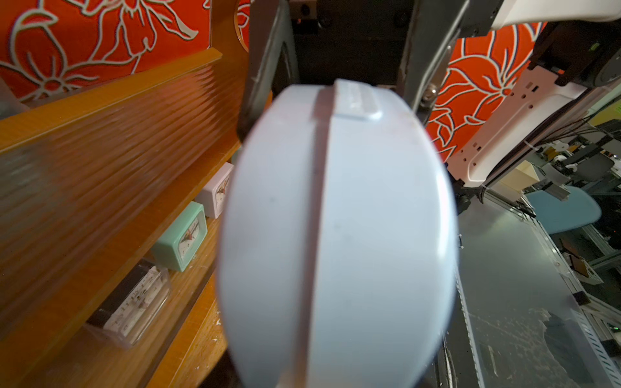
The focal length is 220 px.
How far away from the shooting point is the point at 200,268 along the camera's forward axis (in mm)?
292

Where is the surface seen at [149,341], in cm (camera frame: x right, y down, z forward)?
(-17.4, 15.3, 23.0)

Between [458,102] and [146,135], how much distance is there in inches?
30.50

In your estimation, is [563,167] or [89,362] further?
[563,167]

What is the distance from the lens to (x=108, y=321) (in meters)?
0.177

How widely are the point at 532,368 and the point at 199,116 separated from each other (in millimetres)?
655

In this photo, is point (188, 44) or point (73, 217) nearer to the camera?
point (73, 217)

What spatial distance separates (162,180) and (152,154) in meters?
0.032

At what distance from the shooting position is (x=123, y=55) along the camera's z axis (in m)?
0.499

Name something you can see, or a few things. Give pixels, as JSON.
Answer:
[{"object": "clock", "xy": [335, 235]}]

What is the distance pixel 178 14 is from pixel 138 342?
2.369 feet

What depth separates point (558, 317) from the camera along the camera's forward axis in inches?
19.39

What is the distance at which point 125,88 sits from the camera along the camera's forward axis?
0.785ft

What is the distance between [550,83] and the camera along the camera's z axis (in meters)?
0.322

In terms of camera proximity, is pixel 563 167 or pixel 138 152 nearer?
pixel 138 152

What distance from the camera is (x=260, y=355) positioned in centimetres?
5.4

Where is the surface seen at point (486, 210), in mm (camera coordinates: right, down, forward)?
(554, 70, 700)

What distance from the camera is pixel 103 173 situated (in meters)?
0.171
